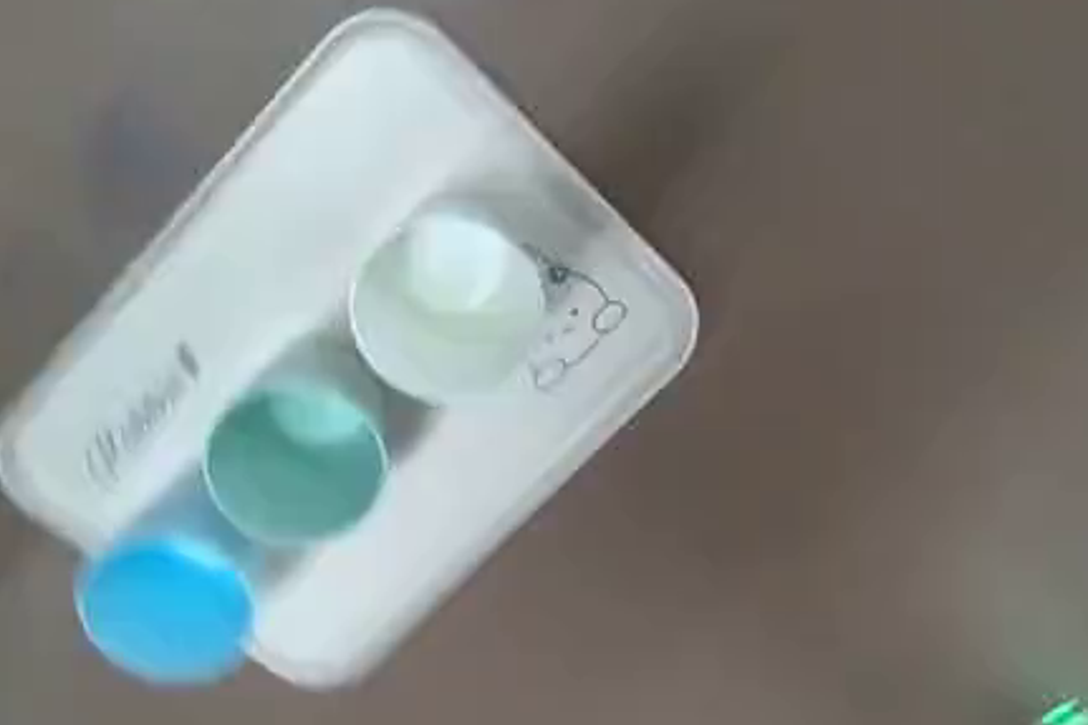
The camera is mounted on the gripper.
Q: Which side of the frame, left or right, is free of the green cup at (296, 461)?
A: Right
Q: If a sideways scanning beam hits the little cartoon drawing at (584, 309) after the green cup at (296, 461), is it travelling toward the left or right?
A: Right
